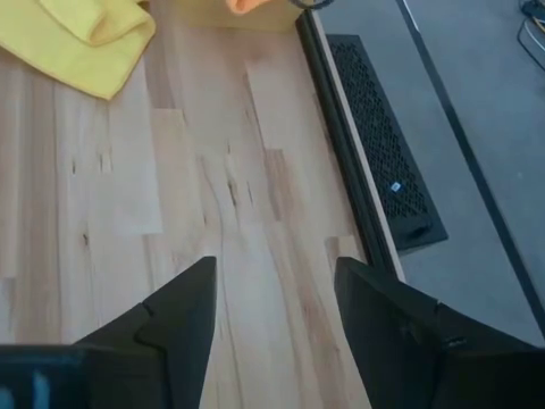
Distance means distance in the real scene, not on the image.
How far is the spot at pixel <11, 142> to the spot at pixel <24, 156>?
Around 1.9 cm.
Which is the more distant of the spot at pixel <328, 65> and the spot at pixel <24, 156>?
The spot at pixel <328, 65>.
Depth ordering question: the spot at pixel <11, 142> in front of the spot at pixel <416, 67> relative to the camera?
Yep.
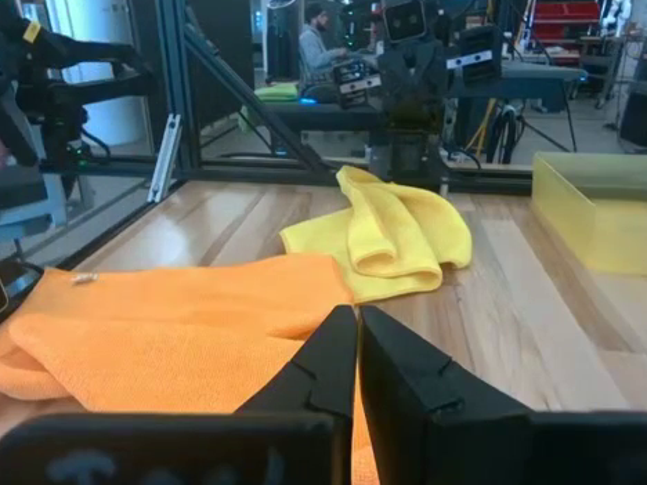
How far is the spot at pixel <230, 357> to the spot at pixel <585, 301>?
Around 33.0 cm.
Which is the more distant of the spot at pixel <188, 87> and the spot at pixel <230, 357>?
The spot at pixel <188, 87>.
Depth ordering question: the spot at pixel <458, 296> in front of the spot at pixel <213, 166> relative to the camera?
Yep.
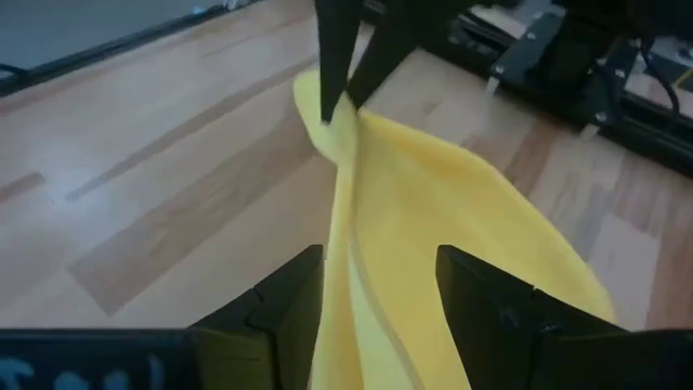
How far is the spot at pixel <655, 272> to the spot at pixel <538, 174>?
Around 11.0 cm.
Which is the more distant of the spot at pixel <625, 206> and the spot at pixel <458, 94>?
The spot at pixel <458, 94>.
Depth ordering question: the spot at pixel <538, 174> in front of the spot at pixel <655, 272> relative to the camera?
Nope.
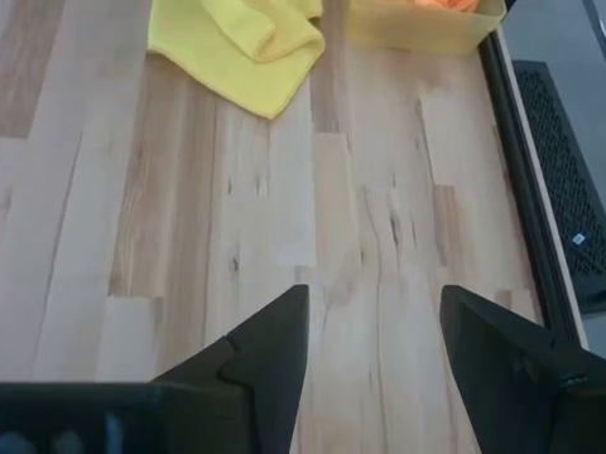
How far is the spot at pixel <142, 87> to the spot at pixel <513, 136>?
Around 40.9 cm.
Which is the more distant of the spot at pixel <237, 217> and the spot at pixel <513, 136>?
The spot at pixel <513, 136>.
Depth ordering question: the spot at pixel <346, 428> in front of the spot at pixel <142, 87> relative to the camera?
Yep.
